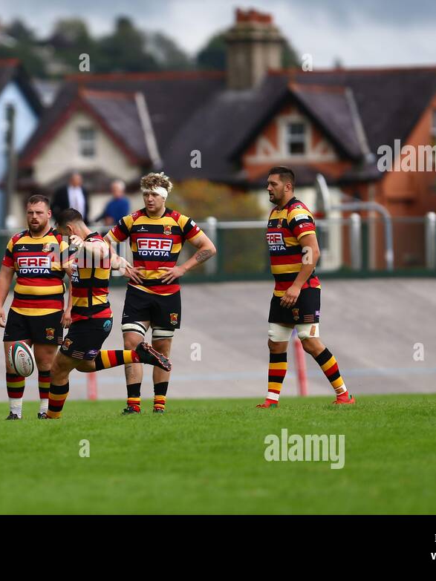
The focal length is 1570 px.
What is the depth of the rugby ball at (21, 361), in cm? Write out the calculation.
Edge pixels: (22, 341), (22, 376)
Actual span ≈ 30.8 cm
Apparent span = 376 - 341 = 35 px
Depth = focal length * actual span / apparent span = 1570 * 30.8 / 35 = 1381.6 cm
